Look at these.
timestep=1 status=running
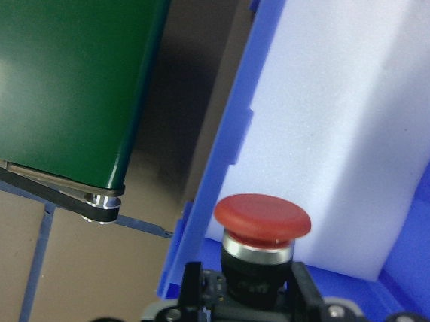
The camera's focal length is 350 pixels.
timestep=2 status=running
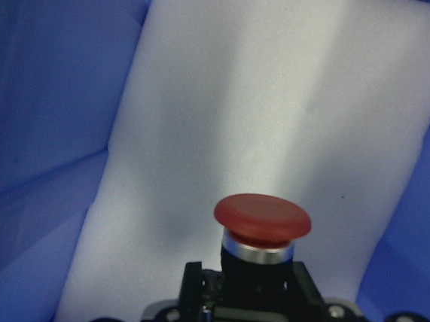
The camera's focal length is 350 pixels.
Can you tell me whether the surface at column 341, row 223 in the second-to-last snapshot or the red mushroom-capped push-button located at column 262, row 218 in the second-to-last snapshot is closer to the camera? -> the red mushroom-capped push-button located at column 262, row 218 in the second-to-last snapshot
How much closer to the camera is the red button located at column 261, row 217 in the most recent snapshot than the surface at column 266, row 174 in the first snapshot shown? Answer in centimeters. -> 15.8 centimeters
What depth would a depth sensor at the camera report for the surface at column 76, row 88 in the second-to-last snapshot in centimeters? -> 23.9 centimeters
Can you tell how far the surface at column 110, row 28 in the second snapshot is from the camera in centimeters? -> 15.8 centimeters
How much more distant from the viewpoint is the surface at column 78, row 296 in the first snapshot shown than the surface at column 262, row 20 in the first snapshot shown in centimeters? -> 18.6 centimeters
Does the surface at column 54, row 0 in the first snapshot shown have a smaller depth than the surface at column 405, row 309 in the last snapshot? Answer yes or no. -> no
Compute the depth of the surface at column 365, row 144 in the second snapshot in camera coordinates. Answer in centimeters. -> 20.5 centimeters
